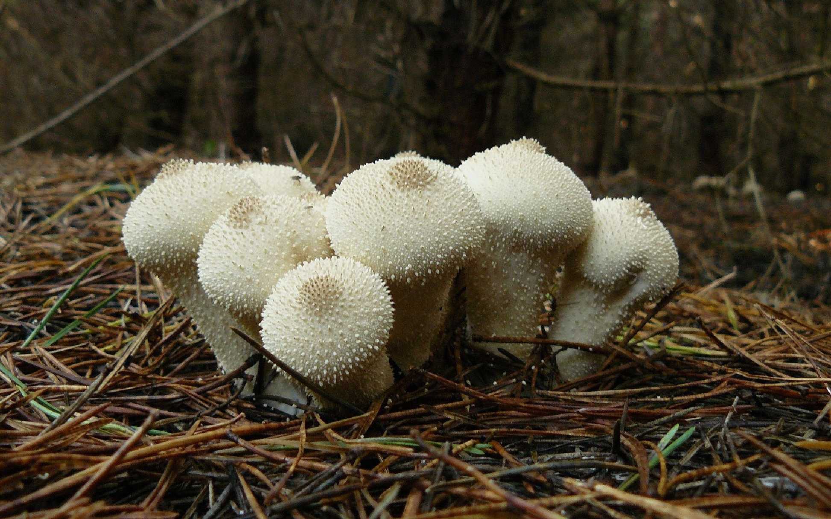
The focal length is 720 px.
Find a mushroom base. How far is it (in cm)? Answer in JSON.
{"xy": [506, 296], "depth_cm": 22.3}
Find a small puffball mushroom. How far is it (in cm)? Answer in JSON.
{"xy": [521, 237], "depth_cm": 20.8}
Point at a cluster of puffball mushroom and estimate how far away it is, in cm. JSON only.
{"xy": [393, 262], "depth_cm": 19.0}
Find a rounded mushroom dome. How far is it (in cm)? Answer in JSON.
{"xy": [406, 218], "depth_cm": 18.9}
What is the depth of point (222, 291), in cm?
19.2
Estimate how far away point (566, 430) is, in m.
0.18
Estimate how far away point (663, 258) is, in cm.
21.6
